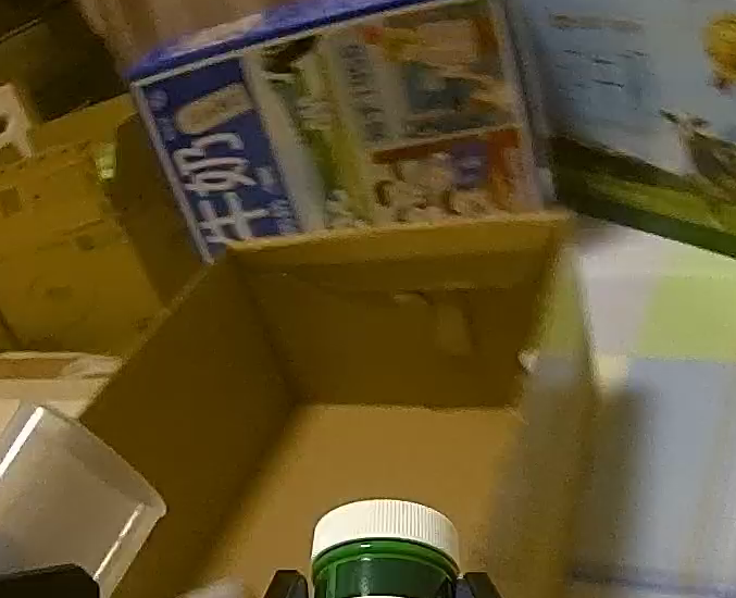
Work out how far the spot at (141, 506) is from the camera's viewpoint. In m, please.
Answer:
Close to 0.224 meters.
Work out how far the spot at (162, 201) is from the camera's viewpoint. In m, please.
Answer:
Close to 1.306 meters.
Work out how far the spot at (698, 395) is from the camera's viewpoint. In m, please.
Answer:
Close to 0.452 meters.
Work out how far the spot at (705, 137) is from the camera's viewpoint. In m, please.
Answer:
Close to 0.526 meters.
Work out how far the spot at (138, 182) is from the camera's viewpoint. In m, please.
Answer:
Close to 1.242 meters.
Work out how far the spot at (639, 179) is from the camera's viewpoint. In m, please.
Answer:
Close to 0.598 meters.
